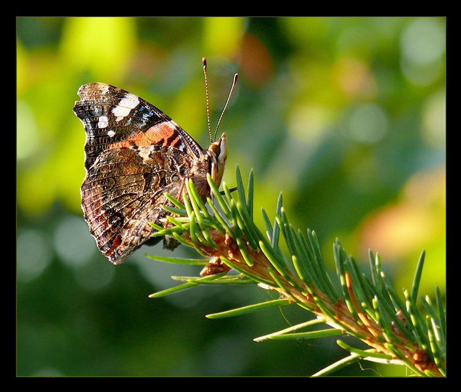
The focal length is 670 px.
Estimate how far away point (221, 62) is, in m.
0.175
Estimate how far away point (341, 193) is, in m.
0.162
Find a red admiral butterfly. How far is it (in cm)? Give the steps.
Location: (137, 166)
Edges: (121, 262), (137, 97)
Apparent size = sqrt((137 - 121)**2 + (262 - 97)**2) = 166 px
Actual size ~ 3.0 cm
Depth = focal length * actual size / apparent size = 670 * 3.0 / 166 = 12.1 cm
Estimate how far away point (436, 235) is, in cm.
15.2
